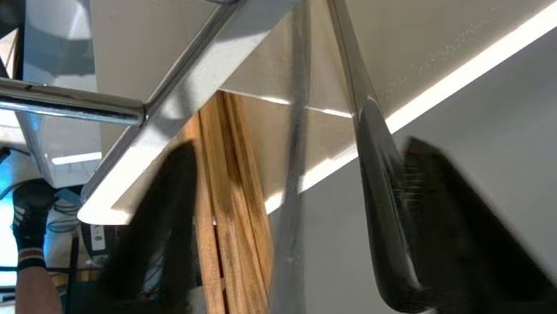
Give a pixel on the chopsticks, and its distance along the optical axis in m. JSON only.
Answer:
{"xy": [230, 234], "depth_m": 0.176}

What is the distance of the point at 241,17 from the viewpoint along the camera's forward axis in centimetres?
9.7

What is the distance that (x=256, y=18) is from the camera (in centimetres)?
9.7

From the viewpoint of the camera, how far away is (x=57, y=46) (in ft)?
1.740

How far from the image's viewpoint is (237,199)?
0.182 m

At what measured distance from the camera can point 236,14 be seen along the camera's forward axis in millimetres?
97

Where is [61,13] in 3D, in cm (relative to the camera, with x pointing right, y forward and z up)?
(-22.9, 49.7, 15.0)

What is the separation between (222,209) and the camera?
7.01 inches

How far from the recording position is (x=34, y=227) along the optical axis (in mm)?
1287

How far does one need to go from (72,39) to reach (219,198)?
429 millimetres

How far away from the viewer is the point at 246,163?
18.7 cm

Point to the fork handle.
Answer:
[292, 255]

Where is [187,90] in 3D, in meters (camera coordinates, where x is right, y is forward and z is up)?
(-0.022, 0.112, 0.016)
